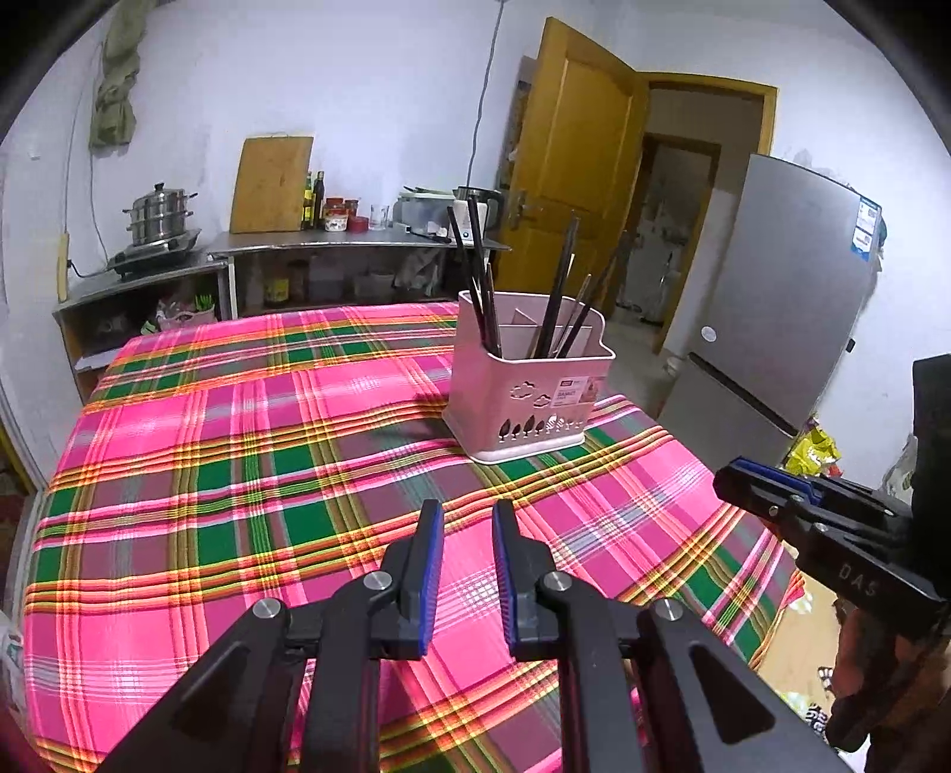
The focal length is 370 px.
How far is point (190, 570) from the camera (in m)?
0.192
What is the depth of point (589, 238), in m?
1.763
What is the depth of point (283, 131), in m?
1.047
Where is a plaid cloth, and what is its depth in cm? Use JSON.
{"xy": [226, 473], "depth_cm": 27.3}
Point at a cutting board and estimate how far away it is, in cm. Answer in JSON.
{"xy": [272, 170], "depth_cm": 109.9}
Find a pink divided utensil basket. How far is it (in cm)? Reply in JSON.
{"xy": [513, 406], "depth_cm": 32.7}
